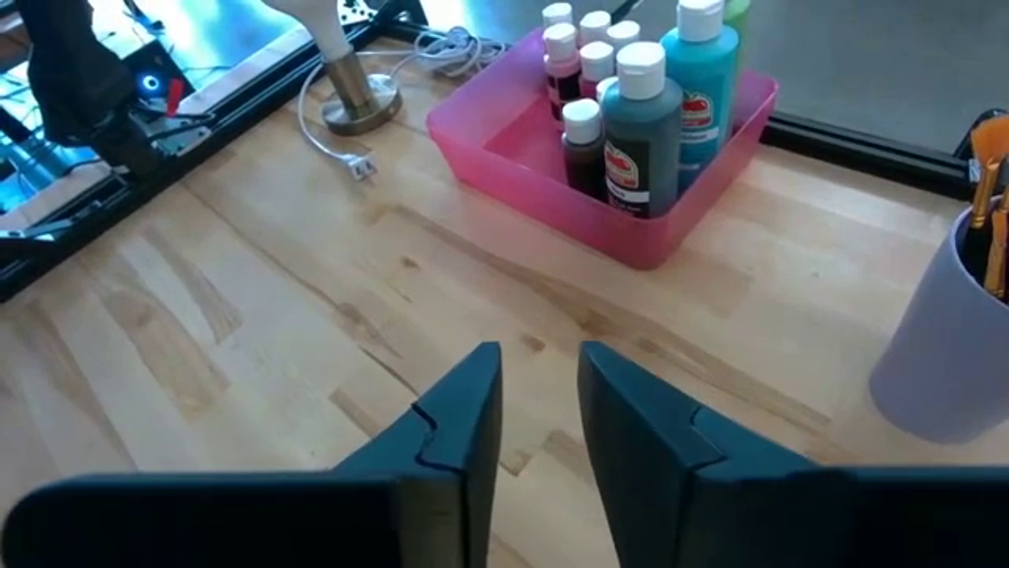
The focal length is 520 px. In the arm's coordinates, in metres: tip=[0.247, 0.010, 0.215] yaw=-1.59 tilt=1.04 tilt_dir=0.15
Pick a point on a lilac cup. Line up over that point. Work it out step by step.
Lilac cup: pixel (949, 340)
Where the gripper would land: (630, 554)
Gap right in the image ≈ 0.159 m
Gap up in the image ≈ 0.068 m
Image right, in the arm's axes = (cos(yaw), sin(yaw)) = (cos(-1.59), sin(-1.59)) = (-0.019, -1.000)
Image up, in the arm's axes = (-sin(yaw), cos(yaw)) = (1.000, -0.019)
Move = gap right · image right + gap up · image up = 0.159 · (-0.019, -1.000) + 0.068 · (1.000, -0.019) = (0.065, -0.160) m
Target = tip + move = (0.247, 0.010) + (0.065, -0.160) = (0.312, -0.150) m
Length of the move = √(0.065² + (-0.160)²) = 0.173 m
Lined up to begin with (within 0.02 m)? 0.173 ≥ 0.02, so no
